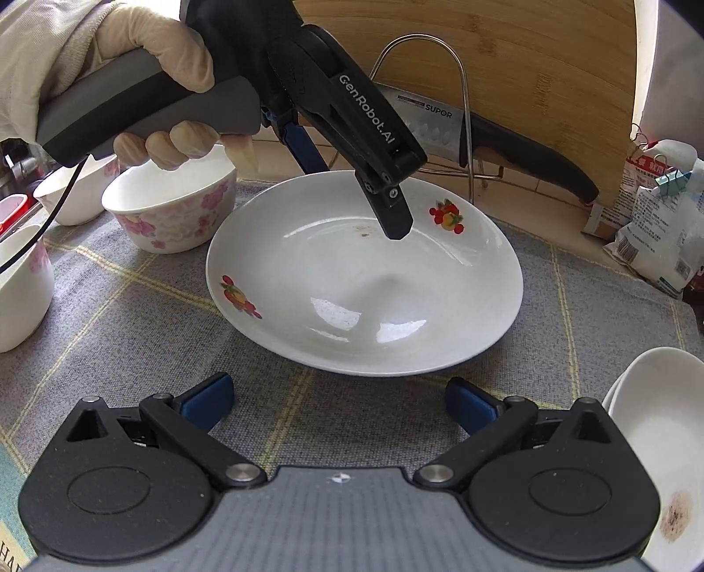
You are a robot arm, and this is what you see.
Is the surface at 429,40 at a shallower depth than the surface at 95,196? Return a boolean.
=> True
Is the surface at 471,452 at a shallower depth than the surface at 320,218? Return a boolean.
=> True
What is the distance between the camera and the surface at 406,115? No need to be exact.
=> Relative to the camera, the surface at 406,115 sits at a depth of 23 centimeters.
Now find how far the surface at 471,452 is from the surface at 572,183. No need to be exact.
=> Measured in 3D, the distance from the surface at 572,183 to the surface at 471,452 is 25 centimeters.
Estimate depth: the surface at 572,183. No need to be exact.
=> Along the camera's viewing axis, the surface at 572,183 is 20 centimeters out.
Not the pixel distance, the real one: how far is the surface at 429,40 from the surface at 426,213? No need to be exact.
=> The surface at 429,40 and the surface at 426,213 sit about 14 centimeters from each other.
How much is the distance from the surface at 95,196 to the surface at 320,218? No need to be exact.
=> The 3D distance between the surface at 95,196 and the surface at 320,218 comes to 23 centimeters.
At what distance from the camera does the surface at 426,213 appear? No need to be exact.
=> From where the picture was taken, the surface at 426,213 is about 23 centimeters away.
